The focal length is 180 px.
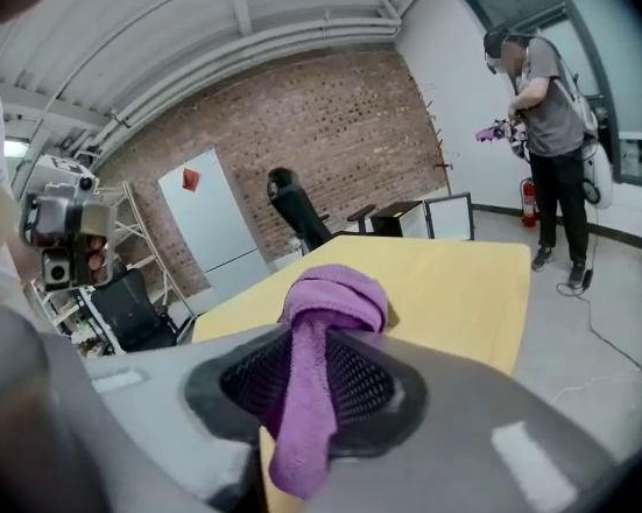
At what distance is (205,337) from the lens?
1.183 feet

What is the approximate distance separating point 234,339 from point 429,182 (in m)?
2.560

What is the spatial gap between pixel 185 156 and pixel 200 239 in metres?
1.074

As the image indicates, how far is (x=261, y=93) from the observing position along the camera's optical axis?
1322 mm

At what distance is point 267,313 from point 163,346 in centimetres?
112.3

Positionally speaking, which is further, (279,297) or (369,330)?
(279,297)

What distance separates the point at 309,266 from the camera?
0.543m

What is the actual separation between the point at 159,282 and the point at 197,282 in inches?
21.82

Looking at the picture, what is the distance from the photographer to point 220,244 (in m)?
1.193

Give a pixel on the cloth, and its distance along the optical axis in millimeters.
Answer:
(324, 302), 103 millimeters

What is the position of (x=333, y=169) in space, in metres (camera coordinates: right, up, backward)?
(0.146, 0.925, -1.744)

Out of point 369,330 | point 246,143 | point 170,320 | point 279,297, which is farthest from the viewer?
point 246,143

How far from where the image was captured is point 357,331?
0.326 ft

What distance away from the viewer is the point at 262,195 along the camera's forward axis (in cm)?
168.6

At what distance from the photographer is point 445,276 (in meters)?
0.268

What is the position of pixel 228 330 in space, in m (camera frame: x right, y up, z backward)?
(-0.211, -0.176, -0.366)

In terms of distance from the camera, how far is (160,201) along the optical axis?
1.449 metres

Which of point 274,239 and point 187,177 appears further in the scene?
point 274,239
